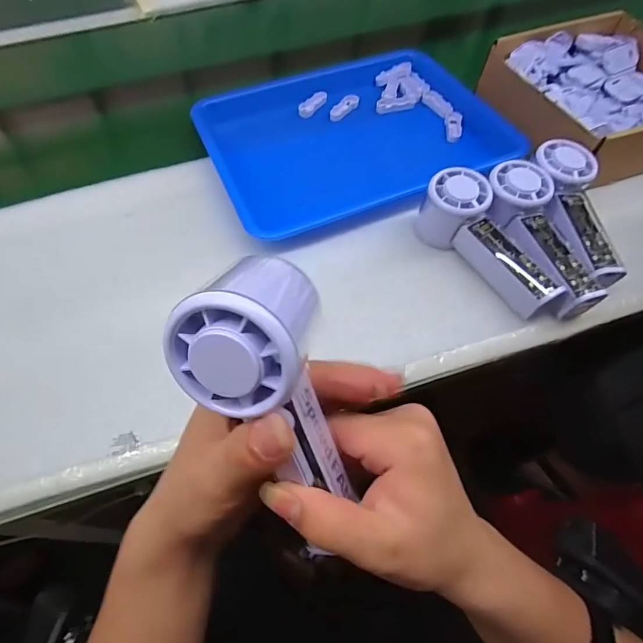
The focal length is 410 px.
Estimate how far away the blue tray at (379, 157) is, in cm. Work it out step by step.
Opposite edges: (226, 193), (489, 106)
Physical size ≈ 34.1 cm
Apparent size = sqrt((489 - 226)^2 + (193 - 106)^2) = 277 px
Distance from the camera = focal length * physical size / apparent size = 410 * 34.1 / 277 = 50.5 cm
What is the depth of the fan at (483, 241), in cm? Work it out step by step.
Opposite edges: (427, 187), (563, 293)
Physical size ≈ 16.3 cm
Apparent size = sqrt((563 - 427)^2 + (293 - 187)^2) = 172 px
Distance from the camera = focal length * physical size / apparent size = 410 * 16.3 / 172 = 38.9 cm
